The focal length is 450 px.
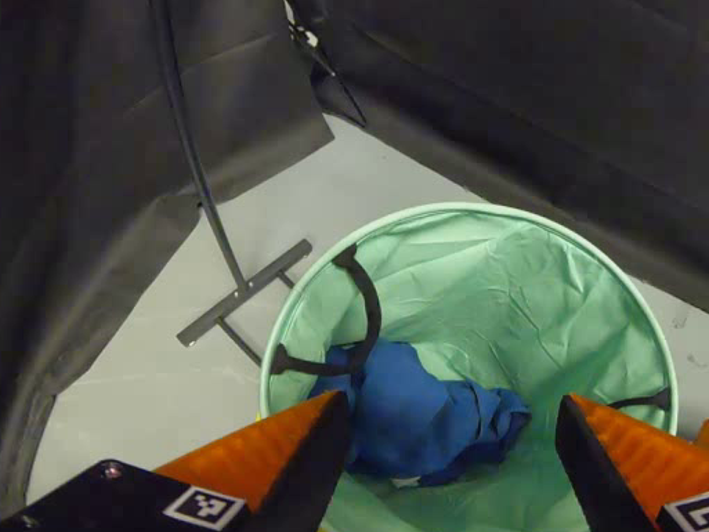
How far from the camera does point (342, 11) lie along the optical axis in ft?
2.330

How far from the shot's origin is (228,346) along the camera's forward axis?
80.8 centimetres

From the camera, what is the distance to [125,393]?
0.761 meters

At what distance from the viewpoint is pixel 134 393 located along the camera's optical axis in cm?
76.3

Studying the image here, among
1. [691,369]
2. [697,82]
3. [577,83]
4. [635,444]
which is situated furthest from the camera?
[691,369]

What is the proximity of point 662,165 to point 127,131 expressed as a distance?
98.3 cm

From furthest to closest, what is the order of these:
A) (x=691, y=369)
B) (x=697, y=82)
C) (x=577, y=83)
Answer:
1. (x=691, y=369)
2. (x=577, y=83)
3. (x=697, y=82)

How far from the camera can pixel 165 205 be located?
897 mm

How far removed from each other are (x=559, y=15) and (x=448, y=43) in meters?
0.208

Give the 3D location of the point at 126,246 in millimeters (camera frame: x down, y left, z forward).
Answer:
(-30, 495, 862)

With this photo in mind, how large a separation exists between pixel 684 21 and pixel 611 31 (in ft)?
0.381

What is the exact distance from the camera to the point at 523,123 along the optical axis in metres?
0.715

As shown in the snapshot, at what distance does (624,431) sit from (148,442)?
838 millimetres

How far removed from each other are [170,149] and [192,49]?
0.231 metres

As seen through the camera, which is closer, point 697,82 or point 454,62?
point 697,82

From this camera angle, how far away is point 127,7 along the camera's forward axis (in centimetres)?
54.1

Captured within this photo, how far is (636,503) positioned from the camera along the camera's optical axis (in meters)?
0.080

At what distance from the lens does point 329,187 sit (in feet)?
3.098

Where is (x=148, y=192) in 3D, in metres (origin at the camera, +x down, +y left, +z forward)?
(-0.154, 0.439, 0.848)

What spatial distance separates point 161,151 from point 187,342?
1.371 feet

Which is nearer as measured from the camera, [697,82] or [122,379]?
[697,82]

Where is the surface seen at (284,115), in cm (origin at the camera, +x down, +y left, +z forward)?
(-37.6, 17.3, 94.3)

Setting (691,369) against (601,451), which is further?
(691,369)
